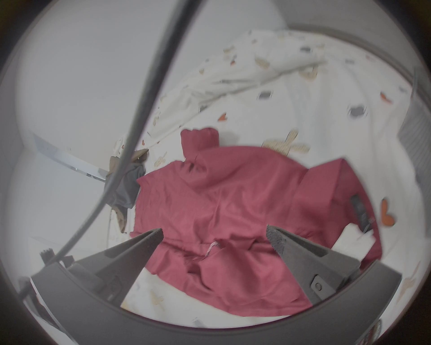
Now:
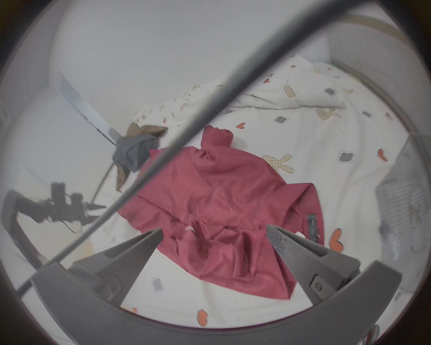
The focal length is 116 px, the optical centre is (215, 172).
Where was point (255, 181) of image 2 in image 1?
[269, 179]
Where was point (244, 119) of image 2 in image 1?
[223, 110]
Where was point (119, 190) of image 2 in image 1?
[124, 231]
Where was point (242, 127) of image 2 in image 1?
[225, 118]
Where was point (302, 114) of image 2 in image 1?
[287, 81]
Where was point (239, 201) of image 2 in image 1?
[257, 211]
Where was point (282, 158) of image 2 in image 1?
[288, 137]
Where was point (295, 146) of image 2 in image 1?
[295, 117]
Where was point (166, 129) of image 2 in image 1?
[146, 151]
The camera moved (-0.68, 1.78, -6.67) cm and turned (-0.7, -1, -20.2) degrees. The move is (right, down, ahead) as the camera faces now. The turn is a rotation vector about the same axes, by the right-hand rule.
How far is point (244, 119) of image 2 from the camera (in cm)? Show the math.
Same point in image 1: (223, 110)
Lens distortion: too large to triangulate
Estimated depth ≈ 40.8 cm
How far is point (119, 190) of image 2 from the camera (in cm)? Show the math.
Same point in image 1: (124, 231)
Lens distortion: too large to triangulate
Estimated depth ≈ 56.6 cm
